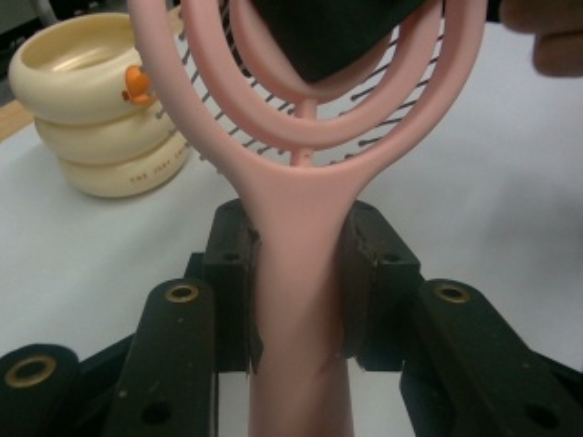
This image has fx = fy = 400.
| the surface at 308,281 camera distance | 0.08 m |
| front-most of the surface at 334,255, the surface at 51,301 | the surface at 334,255 |
| the handle near 299,274 depth | 0.08 m |
